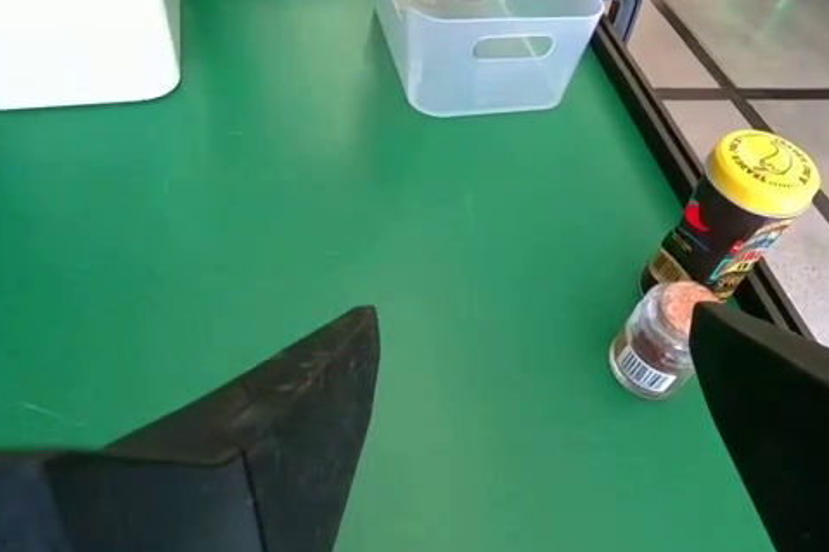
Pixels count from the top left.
[request] In the wrist-mounted camera's frame, is an up or a down shift needed to point at the small jar @ <660, 343>?
[reply] down
[request] Please give the three-axis offset from the jaws to the tray @ <487, 35>.
[reply] left by 0.3 cm; up by 5.3 cm; forward by 29.2 cm
[request] Tell me if the yellow-lidded jar @ <753, 198> is further right than the fingers. (Y/N)
[reply] Y
[request] If we only count the gripper's forward direction, how far is the small jar @ <660, 343> from the fingertips?
[reply] about 13.3 cm
[request] Please estimate how far the yellow-lidded jar @ <753, 198> lies ahead of the gripper tips along its pointing axis.
[reply] about 14.4 cm
[request] Is it a move to the right to line the TCP up with the small jar @ <660, 343>? (Y/N)
[reply] Y
